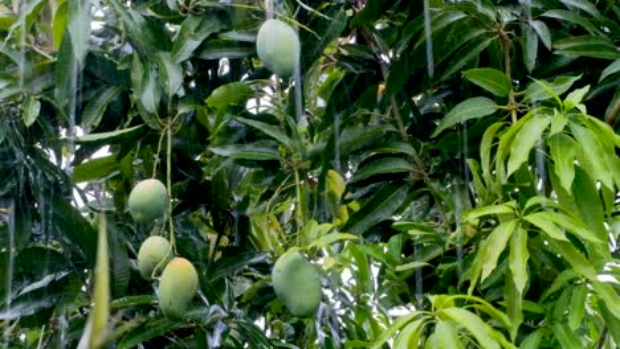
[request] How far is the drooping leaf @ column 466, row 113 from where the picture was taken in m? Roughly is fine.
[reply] 2.6 meters.
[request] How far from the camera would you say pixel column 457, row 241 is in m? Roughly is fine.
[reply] 2.6 meters.
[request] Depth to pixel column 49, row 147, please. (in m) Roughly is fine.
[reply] 2.9 meters.
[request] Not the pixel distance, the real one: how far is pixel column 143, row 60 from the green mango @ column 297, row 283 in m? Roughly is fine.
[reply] 0.6 meters.
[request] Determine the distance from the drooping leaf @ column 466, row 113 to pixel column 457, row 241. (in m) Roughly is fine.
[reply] 0.2 meters.
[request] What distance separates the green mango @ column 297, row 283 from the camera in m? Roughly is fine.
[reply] 2.4 meters.
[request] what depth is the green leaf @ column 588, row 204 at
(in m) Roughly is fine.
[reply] 2.3 meters.
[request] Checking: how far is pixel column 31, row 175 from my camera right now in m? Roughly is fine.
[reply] 2.8 meters.
